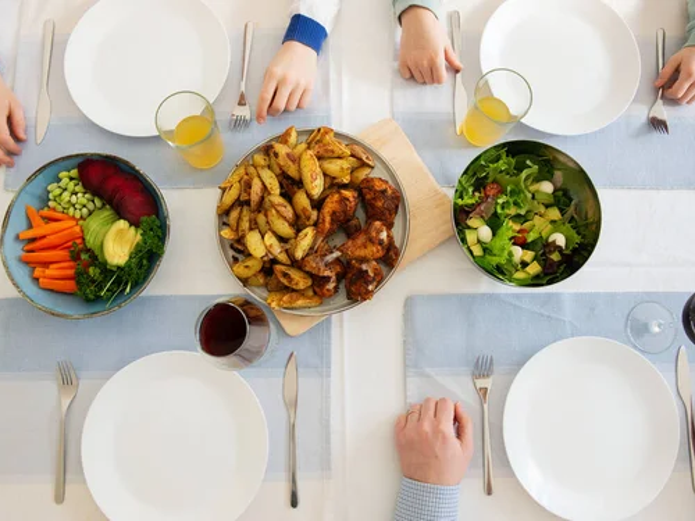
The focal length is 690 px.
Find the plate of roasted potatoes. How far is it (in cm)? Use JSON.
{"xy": [313, 221], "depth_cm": 92.2}
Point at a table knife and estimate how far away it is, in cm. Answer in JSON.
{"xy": [292, 411], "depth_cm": 94.3}
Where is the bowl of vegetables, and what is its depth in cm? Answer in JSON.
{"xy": [84, 235], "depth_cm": 95.0}
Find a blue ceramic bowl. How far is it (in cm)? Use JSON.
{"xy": [22, 222], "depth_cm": 94.8}
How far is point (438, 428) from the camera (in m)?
0.914
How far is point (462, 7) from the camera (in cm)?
107.8
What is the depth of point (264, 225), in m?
0.918
